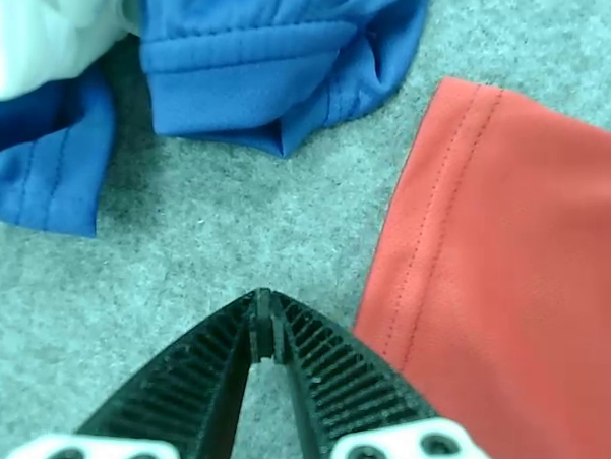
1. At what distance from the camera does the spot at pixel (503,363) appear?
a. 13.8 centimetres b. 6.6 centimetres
a. 13.8 centimetres
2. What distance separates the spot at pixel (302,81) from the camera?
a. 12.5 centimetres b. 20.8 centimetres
a. 12.5 centimetres
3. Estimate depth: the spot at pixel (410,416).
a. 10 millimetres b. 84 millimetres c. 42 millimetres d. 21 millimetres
b. 84 millimetres
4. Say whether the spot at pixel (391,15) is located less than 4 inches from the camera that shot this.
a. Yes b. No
b. No
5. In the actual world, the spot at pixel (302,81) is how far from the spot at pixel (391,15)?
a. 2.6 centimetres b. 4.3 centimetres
b. 4.3 centimetres
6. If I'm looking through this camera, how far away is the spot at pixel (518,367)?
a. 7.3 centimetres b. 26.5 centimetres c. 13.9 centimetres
c. 13.9 centimetres
